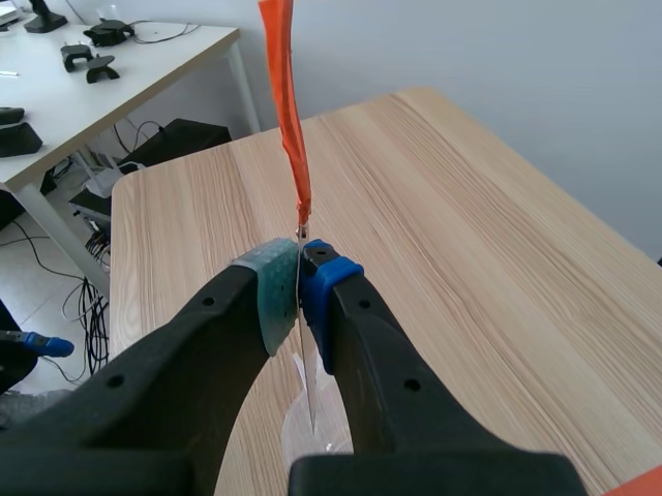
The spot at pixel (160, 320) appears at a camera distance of 47.5 centimeters.
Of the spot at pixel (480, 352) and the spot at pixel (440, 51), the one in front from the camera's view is the spot at pixel (480, 352).
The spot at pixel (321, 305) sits 10.5 centimeters from the camera.
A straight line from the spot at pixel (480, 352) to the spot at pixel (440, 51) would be 71.6 centimeters long.
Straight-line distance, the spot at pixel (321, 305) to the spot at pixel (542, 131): 91.7 centimeters.
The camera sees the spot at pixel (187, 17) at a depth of 119.8 centimeters.
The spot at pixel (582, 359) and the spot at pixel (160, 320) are 45.4 centimeters apart.
